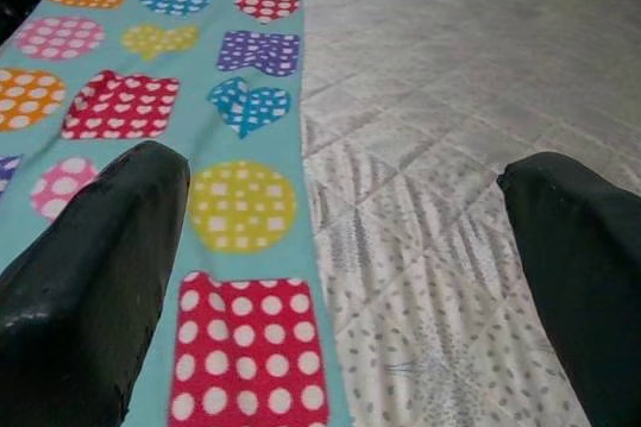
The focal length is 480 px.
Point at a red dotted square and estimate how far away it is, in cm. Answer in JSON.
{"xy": [249, 364], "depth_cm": 41.8}
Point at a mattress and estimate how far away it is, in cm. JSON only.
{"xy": [448, 70], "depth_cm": 85.9}
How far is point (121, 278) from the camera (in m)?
0.07
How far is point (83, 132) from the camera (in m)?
0.61
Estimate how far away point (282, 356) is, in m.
0.43
